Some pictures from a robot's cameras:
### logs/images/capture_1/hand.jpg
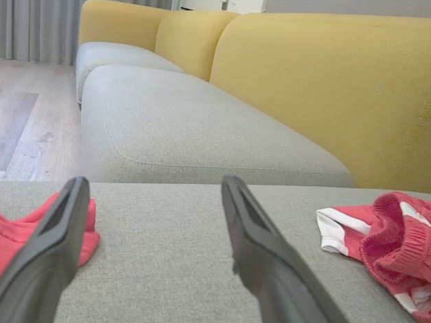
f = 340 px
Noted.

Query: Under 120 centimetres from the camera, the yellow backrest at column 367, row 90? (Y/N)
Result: Y.
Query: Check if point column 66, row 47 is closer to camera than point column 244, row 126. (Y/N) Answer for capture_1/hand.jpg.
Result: N.
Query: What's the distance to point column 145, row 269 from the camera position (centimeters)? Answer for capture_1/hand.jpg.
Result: The distance from the camera to point column 145, row 269 comes out to 26.7 centimetres.
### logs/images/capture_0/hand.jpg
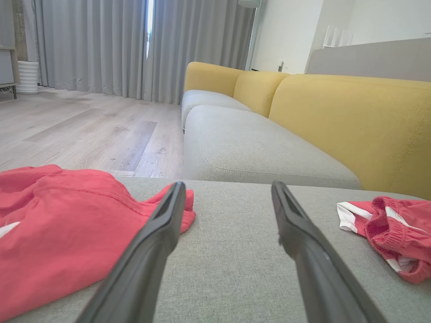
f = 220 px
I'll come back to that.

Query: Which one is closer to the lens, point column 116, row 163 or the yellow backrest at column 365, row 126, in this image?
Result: Looking at point column 116, row 163 and the yellow backrest at column 365, row 126, the camera sits closer to the yellow backrest at column 365, row 126.
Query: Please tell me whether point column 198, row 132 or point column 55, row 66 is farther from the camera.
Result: Depth comparison of point column 198, row 132 and point column 55, row 66: the farther is point column 55, row 66.
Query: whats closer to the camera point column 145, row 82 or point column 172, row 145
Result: Between point column 145, row 82 and point column 172, row 145, the one closer to the camera is point column 172, row 145.
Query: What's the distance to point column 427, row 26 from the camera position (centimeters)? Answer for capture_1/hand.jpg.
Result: Point column 427, row 26 has a depth from the camera of 79.0 centimetres.
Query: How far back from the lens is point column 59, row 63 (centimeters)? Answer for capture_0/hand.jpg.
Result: The z-distance from the camera to point column 59, row 63 is 308.3 centimetres.
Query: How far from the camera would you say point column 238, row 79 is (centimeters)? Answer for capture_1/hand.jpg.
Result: The distance from the camera to point column 238, row 79 is 142.5 centimetres.
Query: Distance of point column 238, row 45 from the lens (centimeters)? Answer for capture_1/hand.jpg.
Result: Point column 238, row 45 lies at roughly 145.7 centimetres from the camera.
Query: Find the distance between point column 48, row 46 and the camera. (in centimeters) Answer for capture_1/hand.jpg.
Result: The scene depth at point column 48, row 46 is 310.6 centimetres.
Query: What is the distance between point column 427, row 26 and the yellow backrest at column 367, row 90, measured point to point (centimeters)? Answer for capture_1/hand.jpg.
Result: The segment joining point column 427, row 26 and the yellow backrest at column 367, row 90 has a length of 16.8 centimetres.
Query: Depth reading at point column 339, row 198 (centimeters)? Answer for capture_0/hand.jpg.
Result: In camera coordinates, point column 339, row 198 has a depth of 43.1 centimetres.
